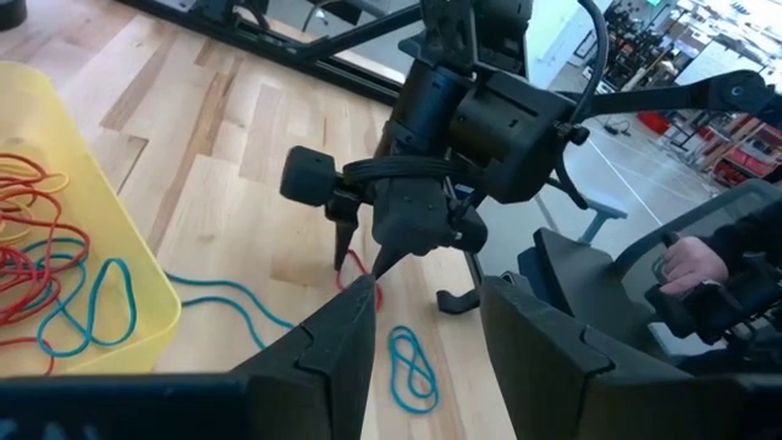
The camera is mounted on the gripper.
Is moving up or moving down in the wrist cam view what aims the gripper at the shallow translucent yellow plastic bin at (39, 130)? Up.
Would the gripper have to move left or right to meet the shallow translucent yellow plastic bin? Left.
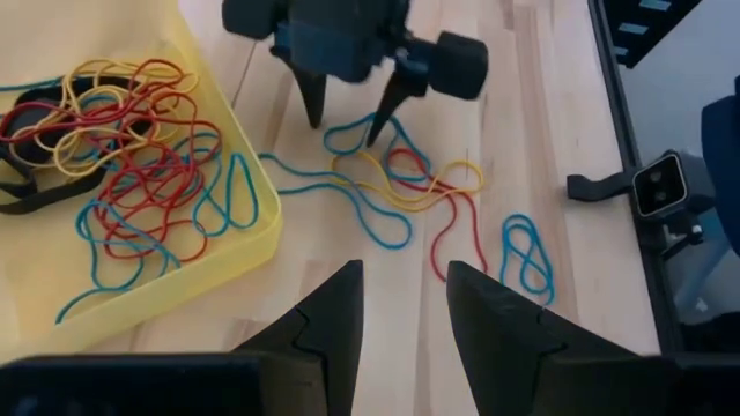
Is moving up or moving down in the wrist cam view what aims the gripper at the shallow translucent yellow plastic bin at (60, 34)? Up.
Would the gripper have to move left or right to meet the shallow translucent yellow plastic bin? Left.
